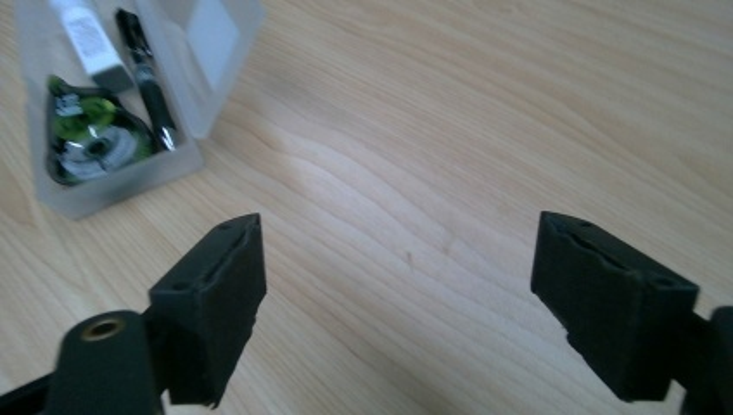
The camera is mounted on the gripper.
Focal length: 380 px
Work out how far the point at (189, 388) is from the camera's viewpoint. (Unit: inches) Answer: 2.6 inches
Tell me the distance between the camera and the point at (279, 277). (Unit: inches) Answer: 6.7 inches
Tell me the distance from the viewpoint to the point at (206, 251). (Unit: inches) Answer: 3.0 inches
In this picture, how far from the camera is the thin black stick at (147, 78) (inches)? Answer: 8.5 inches
